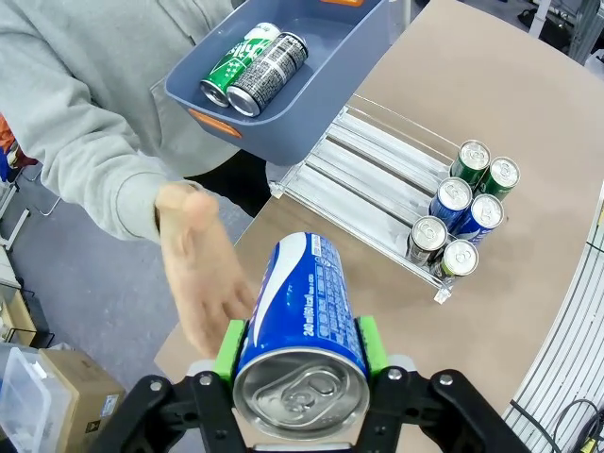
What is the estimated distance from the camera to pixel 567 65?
2.064 ft

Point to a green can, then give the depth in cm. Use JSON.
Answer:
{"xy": [234, 58], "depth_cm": 40.8}

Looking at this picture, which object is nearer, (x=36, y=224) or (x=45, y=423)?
(x=45, y=423)

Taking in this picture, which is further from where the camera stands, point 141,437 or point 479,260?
point 479,260

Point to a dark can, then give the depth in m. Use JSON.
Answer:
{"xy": [269, 75], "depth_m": 0.396}

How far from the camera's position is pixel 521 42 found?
67.2cm

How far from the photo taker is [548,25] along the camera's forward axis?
1.64m

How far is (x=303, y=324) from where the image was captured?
0.12 metres

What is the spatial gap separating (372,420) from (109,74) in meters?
0.53

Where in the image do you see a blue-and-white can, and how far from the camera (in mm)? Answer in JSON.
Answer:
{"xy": [300, 293], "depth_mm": 135}

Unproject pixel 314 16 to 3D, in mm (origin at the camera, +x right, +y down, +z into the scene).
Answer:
(19, -342, 475)

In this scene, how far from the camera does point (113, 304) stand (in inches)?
64.81

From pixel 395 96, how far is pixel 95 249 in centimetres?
185.8

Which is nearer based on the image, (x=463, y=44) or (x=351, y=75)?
(x=351, y=75)

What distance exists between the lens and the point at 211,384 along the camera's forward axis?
0.10 meters

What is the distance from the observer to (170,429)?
0.09 m

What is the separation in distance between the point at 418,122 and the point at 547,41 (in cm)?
202.6

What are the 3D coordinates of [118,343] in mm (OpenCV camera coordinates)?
(-996, 623, 1573)

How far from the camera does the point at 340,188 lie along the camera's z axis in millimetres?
637

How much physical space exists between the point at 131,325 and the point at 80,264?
569 millimetres
